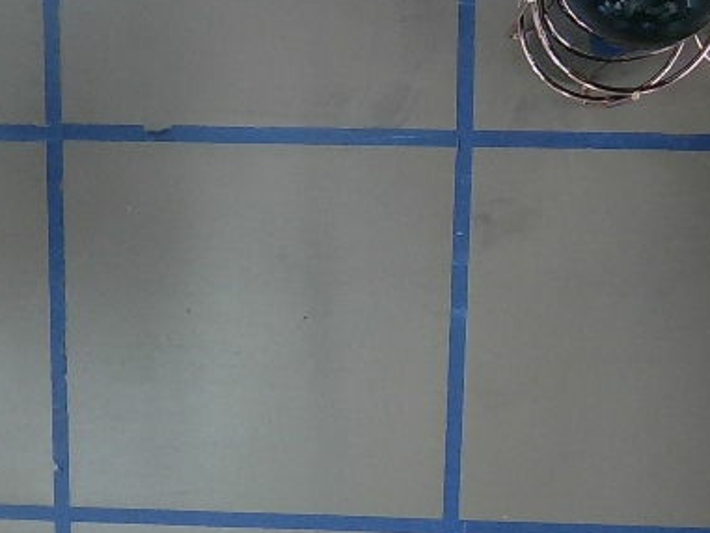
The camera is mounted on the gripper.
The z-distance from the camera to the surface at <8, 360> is 55 centimeters.
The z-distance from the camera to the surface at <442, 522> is 54 centimeters.
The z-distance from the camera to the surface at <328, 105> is 51 centimeters.
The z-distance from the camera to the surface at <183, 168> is 52 centimeters.
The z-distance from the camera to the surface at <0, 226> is 54 centimeters.
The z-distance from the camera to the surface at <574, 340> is 51 centimeters.
